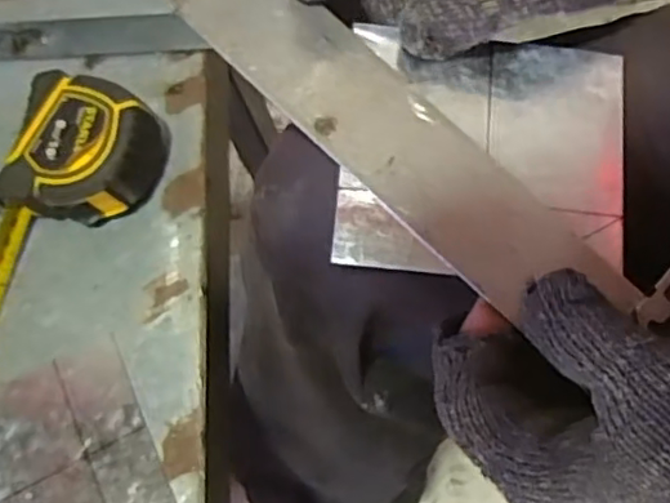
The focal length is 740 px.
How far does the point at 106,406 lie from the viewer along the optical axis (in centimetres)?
37.7

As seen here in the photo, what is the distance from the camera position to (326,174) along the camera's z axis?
0.287 metres

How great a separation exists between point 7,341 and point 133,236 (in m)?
0.081

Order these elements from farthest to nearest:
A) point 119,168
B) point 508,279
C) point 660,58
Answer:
point 119,168
point 660,58
point 508,279

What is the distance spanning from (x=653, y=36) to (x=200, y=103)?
0.249 m

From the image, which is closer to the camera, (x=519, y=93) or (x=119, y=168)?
(x=519, y=93)

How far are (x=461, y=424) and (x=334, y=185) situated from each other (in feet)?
0.333

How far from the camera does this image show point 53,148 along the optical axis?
40.0cm

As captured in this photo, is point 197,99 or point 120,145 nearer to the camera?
point 120,145

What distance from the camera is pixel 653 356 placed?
212mm

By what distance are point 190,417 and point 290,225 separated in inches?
4.82

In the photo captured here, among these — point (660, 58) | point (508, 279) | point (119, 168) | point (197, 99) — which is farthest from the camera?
point (197, 99)

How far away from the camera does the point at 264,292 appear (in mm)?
345

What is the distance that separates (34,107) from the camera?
0.415 metres

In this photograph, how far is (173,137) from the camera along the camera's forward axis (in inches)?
17.15

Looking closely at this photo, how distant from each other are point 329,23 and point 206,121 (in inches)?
6.08

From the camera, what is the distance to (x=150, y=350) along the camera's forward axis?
386mm

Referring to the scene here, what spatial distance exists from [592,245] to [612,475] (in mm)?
94

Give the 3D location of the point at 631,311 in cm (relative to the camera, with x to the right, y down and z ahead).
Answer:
(11.0, 2.2, 26.0)

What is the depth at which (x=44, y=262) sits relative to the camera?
1.368ft

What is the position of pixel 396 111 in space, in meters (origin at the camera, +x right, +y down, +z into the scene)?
(0.025, -0.053, 0.287)

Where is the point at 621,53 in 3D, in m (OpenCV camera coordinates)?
(0.119, -0.082, 0.297)

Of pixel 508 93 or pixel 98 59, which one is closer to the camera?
pixel 508 93
